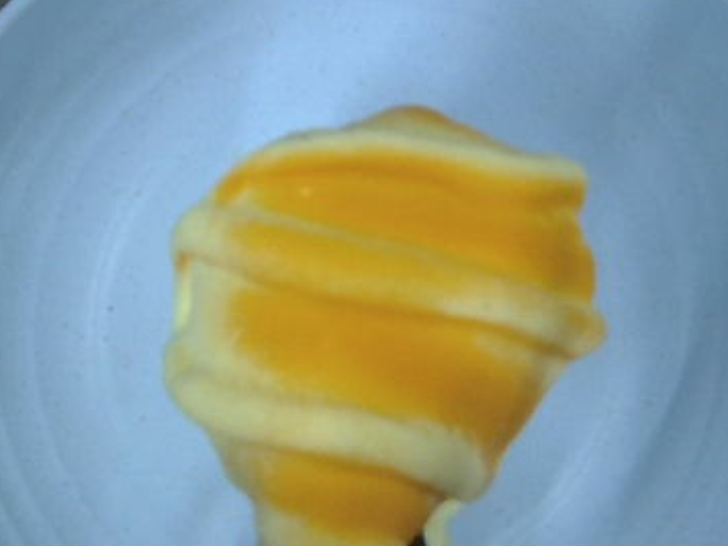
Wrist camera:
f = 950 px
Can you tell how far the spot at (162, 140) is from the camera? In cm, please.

19.7

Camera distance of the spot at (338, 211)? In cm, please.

13.5

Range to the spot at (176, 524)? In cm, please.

21.3

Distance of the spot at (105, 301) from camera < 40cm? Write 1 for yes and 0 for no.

1

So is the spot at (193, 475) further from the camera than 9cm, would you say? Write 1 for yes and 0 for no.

1

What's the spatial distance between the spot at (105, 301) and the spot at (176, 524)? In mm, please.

53

